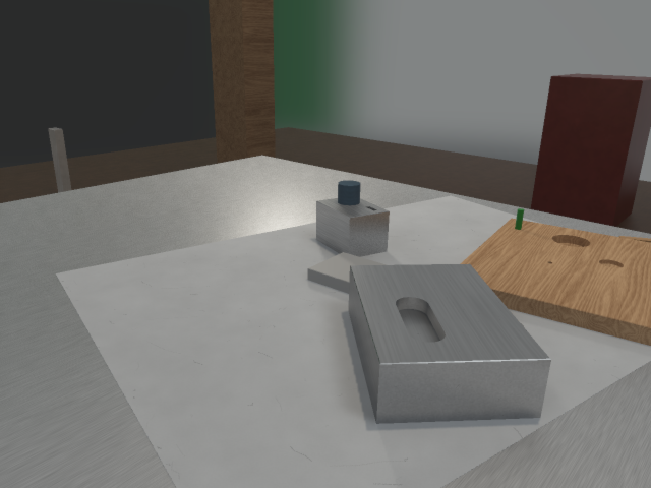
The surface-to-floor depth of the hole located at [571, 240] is 1 centimeter.
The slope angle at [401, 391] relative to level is 90 deg.
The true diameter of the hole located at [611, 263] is 2 centimeters.
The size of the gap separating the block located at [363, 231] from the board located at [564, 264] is 8 centimeters.
